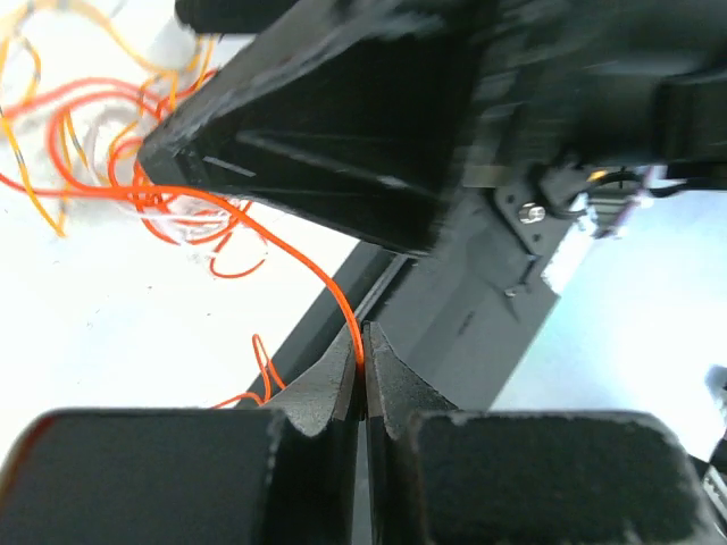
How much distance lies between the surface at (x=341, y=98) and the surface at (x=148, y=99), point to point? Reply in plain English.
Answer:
I get 132 mm.
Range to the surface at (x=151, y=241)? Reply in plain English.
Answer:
Looks like 193 mm.
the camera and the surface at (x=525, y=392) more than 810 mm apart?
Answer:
no
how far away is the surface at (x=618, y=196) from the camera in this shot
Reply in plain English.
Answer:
354 mm from the camera.
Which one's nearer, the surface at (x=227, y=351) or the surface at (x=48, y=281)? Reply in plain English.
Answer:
The surface at (x=48, y=281) is in front.
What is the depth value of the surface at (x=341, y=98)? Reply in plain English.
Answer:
Maybe 88 mm.
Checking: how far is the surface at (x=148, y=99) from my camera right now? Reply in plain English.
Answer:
I'd say 181 mm.
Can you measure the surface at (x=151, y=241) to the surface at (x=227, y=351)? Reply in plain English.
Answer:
It's about 65 mm.
